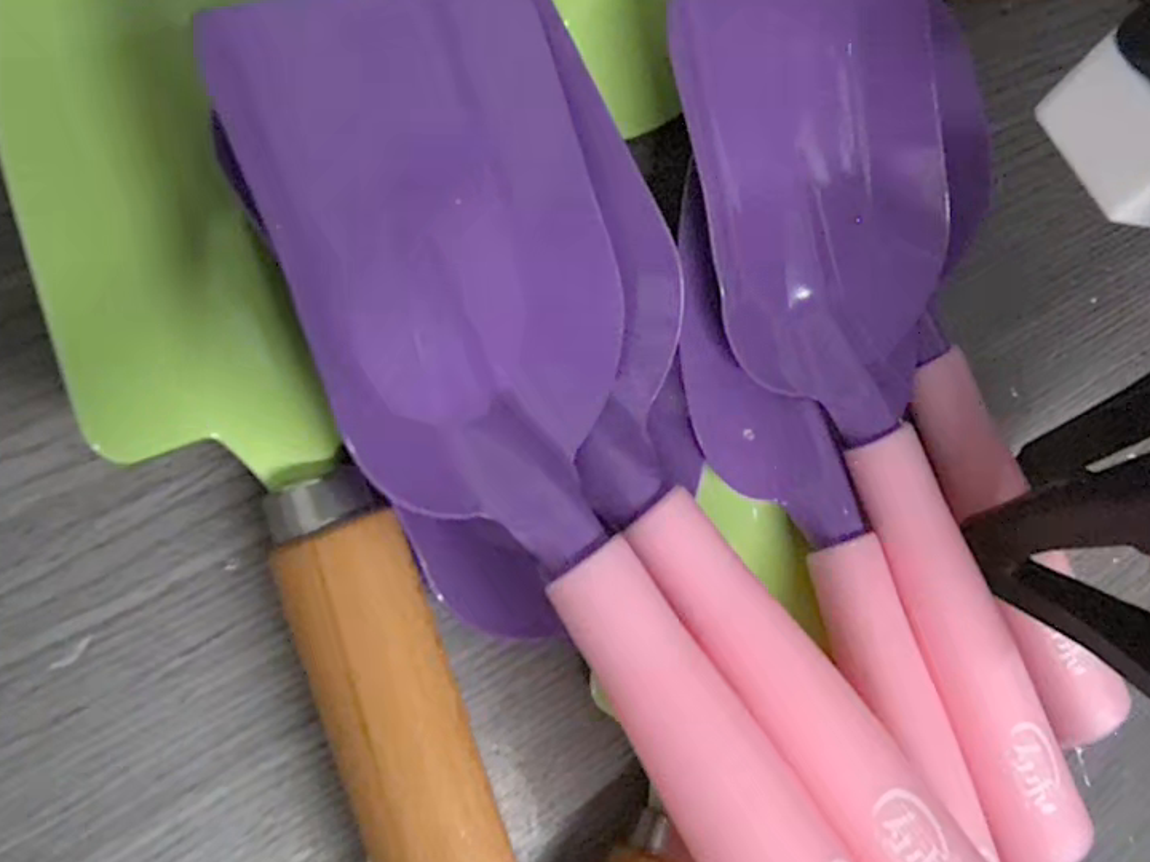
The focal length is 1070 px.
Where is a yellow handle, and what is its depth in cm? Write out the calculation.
Position in the image: (341, 577)
Endpoints: (345, 785), (474, 742)
Size in pixels = √((474 − 345)² + (785 − 742)²) = 136 px
True size ≈ 2.1 cm
Depth = focal length × true size / size in pixels = 1070 × 2.1 / 136 = 16.5 cm
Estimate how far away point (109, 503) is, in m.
0.174
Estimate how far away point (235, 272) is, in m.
0.172
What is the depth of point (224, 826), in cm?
18.5
